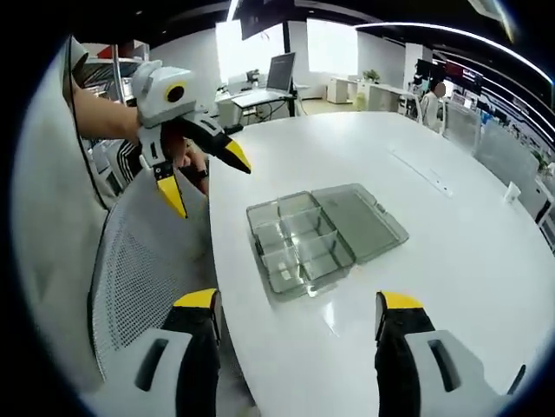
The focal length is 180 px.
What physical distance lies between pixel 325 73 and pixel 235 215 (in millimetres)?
5175

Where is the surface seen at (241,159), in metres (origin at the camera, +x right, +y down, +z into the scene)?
(-0.064, -0.067, 0.225)

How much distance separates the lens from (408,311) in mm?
72

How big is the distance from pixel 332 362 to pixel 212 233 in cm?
30.1

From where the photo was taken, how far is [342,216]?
31.8cm

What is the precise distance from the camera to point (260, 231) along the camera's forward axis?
0.273 meters

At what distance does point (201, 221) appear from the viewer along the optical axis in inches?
14.44

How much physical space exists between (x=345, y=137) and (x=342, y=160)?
0.185m

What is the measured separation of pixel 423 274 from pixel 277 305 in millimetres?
245

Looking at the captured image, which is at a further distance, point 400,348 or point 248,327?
point 248,327

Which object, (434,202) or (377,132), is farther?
(377,132)

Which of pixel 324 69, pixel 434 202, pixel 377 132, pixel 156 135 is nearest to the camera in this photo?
pixel 156 135

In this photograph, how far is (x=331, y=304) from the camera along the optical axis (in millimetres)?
227

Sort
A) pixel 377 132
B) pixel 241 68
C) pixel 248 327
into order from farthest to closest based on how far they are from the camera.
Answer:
pixel 241 68 > pixel 377 132 > pixel 248 327

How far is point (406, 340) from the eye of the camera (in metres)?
0.051

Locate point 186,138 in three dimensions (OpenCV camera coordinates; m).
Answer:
(-0.159, -0.110, 0.227)

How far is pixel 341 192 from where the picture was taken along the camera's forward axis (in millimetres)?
358

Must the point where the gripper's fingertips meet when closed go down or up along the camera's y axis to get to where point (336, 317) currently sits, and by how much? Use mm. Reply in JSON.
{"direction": "down", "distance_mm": 88}

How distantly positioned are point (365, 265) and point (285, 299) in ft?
0.442

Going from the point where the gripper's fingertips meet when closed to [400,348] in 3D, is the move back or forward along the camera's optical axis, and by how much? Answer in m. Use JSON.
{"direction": "back", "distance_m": 0.079}

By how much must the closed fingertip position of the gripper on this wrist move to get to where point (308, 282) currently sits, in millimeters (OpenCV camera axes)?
(9, 31, 82)

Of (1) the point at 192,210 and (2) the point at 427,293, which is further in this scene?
(1) the point at 192,210

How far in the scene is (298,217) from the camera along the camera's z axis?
0.287 metres

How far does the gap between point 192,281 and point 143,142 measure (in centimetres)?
22.6

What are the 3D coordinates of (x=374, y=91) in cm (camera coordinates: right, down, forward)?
(182.0, -262.9, 309.0)

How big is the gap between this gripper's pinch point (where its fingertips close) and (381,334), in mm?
67

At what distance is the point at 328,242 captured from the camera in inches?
10.48
